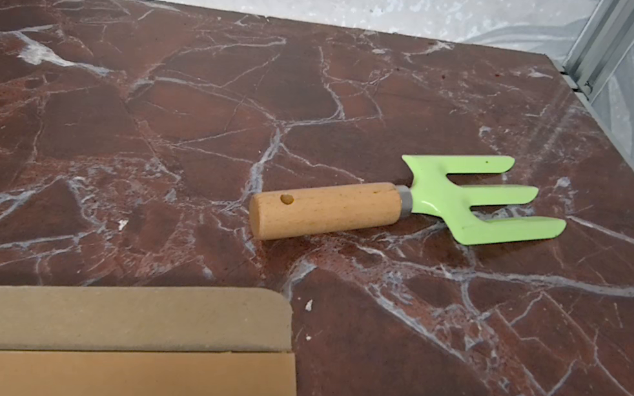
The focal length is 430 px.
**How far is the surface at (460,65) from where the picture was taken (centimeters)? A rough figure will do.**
Roughly 40 centimeters.

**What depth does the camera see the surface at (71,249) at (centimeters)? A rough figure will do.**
Roughly 21 centimeters.

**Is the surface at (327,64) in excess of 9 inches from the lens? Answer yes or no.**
Yes.

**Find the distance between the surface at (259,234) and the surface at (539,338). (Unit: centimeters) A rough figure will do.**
Roughly 15 centimeters.

